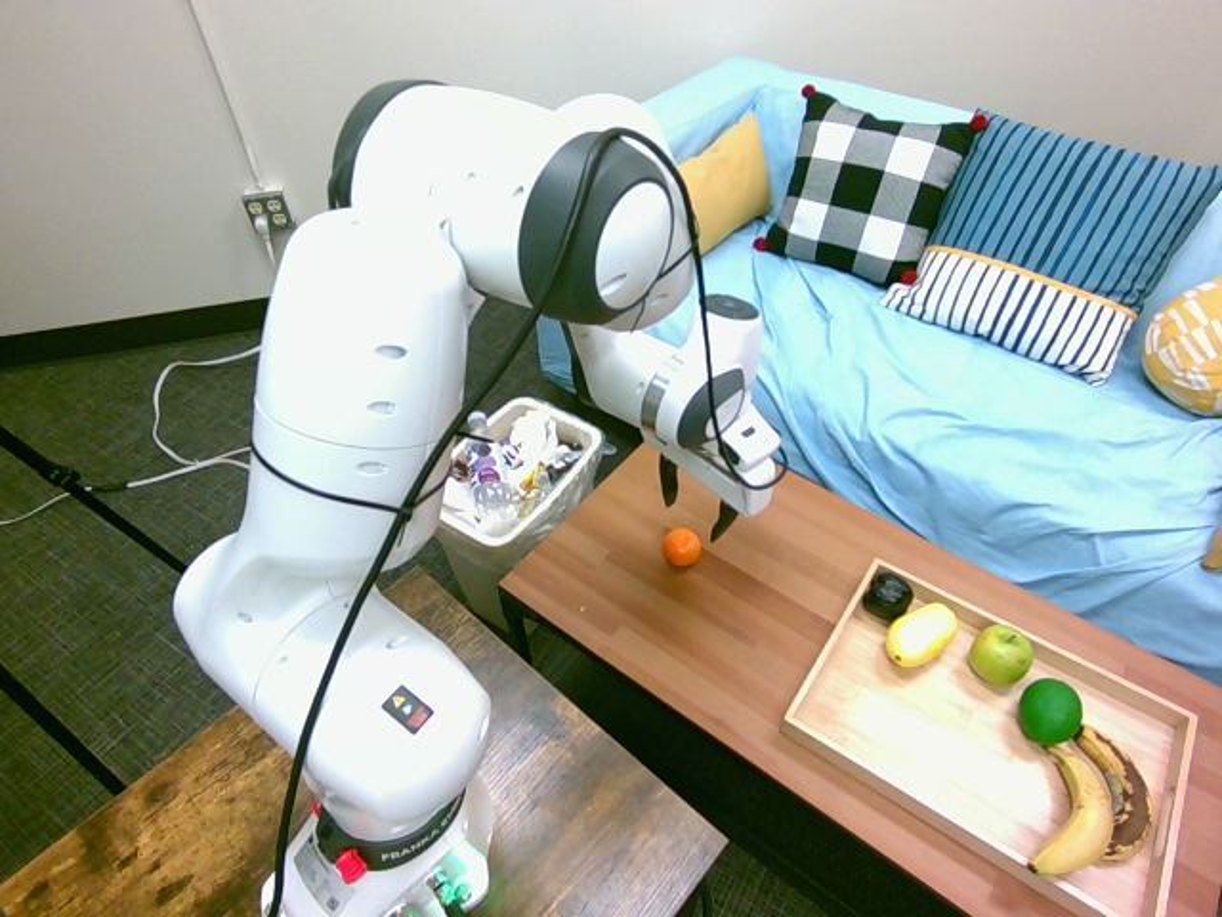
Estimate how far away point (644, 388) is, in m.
0.792
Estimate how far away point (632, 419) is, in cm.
82.2
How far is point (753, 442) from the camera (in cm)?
88.6
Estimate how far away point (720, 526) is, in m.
0.997
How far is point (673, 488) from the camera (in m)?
1.051
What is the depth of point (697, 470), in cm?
97.2
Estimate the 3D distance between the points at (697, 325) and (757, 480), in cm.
20.4
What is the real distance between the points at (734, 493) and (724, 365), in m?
0.199
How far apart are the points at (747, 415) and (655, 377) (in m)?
0.167
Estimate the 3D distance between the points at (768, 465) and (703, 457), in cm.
8.7
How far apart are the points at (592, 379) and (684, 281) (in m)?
0.247
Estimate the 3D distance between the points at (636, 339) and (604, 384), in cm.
6.1
